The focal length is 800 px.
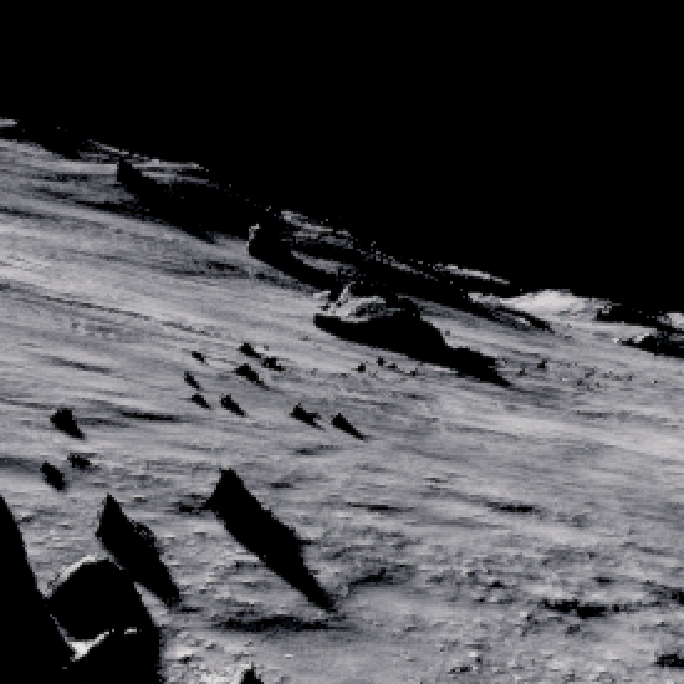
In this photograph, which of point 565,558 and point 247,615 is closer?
point 247,615

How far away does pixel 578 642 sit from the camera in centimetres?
685

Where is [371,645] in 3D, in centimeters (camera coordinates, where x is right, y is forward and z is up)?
(23, 597, -240)

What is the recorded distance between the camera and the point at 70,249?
4387 centimetres

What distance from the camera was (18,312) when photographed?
61.4 feet

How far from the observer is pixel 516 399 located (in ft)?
93.3

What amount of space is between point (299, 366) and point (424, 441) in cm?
700

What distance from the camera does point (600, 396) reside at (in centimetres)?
3411

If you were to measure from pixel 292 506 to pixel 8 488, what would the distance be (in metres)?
2.96

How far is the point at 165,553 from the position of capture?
6985mm

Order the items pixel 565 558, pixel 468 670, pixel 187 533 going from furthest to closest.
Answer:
1. pixel 565 558
2. pixel 187 533
3. pixel 468 670

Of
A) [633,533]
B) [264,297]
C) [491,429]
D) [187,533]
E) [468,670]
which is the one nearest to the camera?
[468,670]

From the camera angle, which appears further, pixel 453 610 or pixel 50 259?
pixel 50 259

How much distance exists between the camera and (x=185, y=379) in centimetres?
1526

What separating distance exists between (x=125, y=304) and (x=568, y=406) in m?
15.7

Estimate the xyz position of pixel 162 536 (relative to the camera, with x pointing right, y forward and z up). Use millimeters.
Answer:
(-1650, 7386, -1830)

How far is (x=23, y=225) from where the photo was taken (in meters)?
51.4

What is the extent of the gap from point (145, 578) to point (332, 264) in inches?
2861

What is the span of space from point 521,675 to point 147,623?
2932mm

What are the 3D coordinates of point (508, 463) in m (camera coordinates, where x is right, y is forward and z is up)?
(3.17, 14.71, -2.33)

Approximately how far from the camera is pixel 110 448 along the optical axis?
32.3ft

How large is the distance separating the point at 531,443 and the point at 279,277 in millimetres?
43908

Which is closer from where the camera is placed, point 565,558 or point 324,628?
point 324,628
